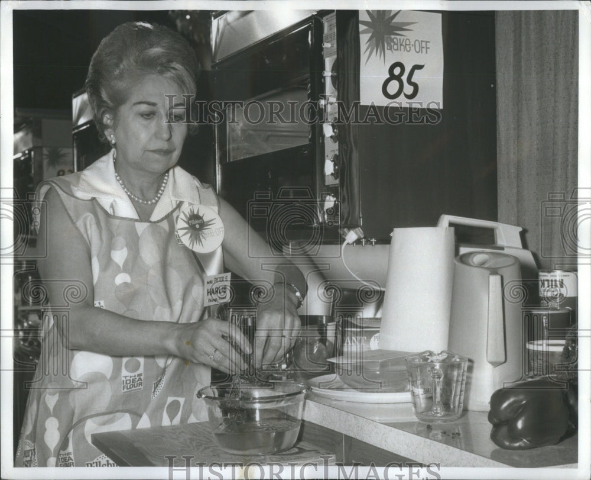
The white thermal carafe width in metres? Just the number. 0.12
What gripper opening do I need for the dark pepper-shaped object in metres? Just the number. 0.10
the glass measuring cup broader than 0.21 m no
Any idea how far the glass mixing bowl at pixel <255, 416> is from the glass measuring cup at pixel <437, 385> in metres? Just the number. 0.30
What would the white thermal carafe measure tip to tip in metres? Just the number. 0.27
